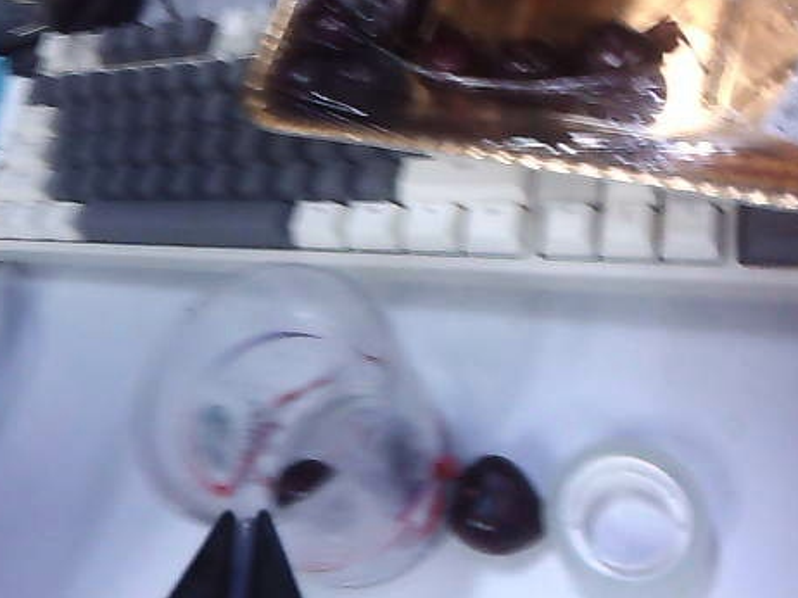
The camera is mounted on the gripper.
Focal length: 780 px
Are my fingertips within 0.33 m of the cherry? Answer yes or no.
Yes
